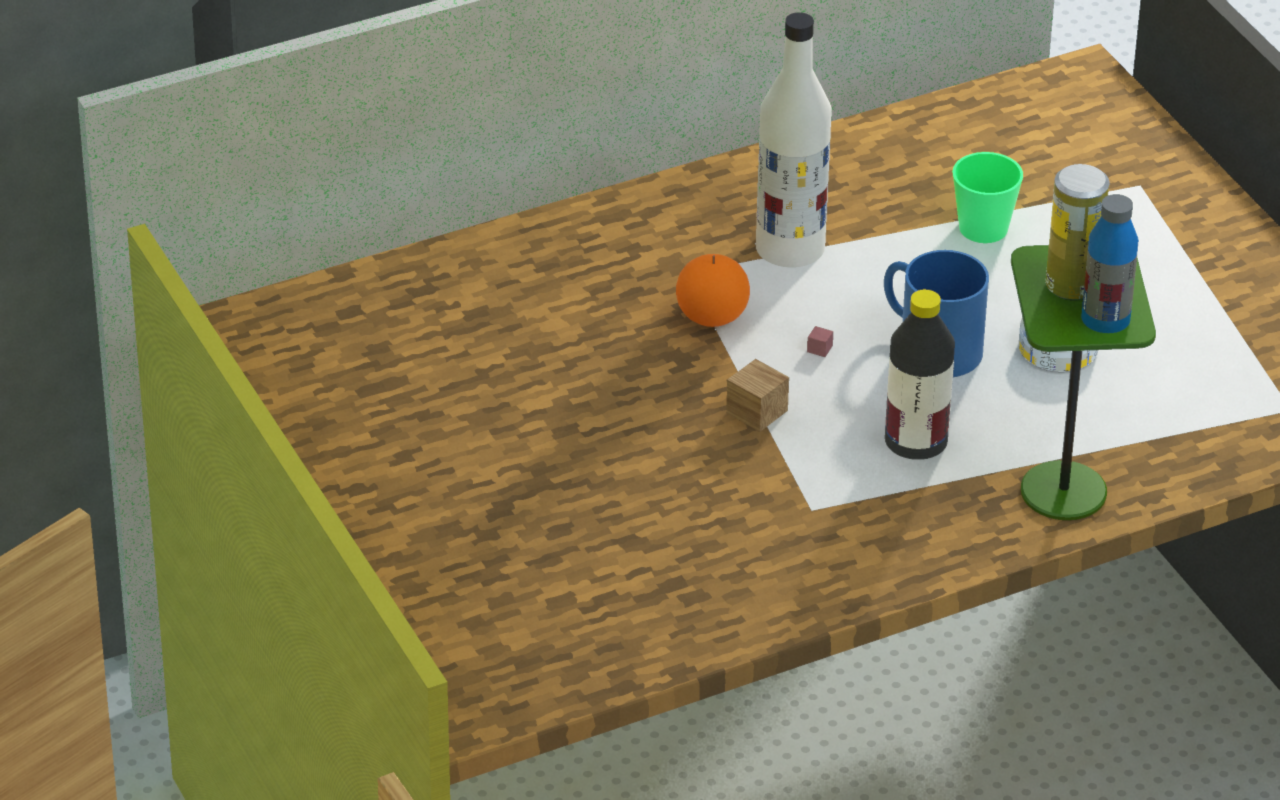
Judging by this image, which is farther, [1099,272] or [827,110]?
[827,110]

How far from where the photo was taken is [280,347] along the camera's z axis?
4.650 m

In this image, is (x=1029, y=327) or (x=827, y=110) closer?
(x=1029, y=327)

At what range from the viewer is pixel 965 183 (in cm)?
480.7

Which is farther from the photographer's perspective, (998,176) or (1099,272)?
(998,176)

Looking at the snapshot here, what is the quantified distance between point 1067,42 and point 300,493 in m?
2.295

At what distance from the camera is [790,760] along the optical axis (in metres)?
5.168

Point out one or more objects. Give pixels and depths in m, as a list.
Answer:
- block (757, 395): 4.525 m

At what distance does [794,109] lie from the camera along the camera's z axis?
182.54 inches

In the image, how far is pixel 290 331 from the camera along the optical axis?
4.670m

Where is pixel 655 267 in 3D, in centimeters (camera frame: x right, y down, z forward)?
(1.7, -14.4, 476.1)

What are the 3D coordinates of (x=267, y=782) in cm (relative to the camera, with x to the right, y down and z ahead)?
(-40.3, 41.4, 473.2)

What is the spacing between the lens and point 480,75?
485.4 centimetres

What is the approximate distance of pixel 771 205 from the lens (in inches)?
185.76

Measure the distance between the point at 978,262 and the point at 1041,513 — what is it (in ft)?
1.006

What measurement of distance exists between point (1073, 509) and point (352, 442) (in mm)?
747

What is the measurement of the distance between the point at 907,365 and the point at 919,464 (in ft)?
0.409

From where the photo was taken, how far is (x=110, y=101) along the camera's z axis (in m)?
4.641
